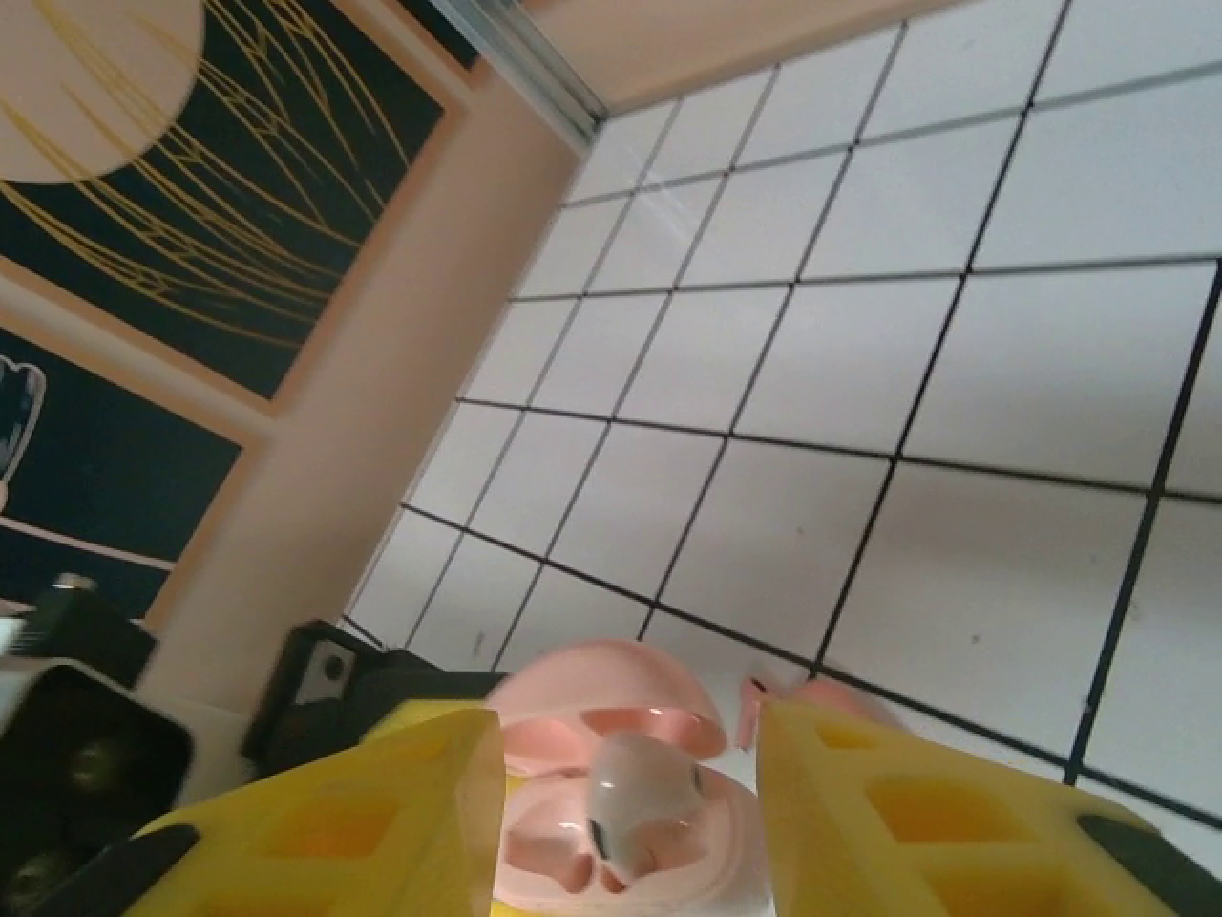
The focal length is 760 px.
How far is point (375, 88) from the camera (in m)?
0.645
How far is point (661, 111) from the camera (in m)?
0.640
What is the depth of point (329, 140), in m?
0.627
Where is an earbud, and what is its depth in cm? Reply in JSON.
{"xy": [642, 778], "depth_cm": 10.8}
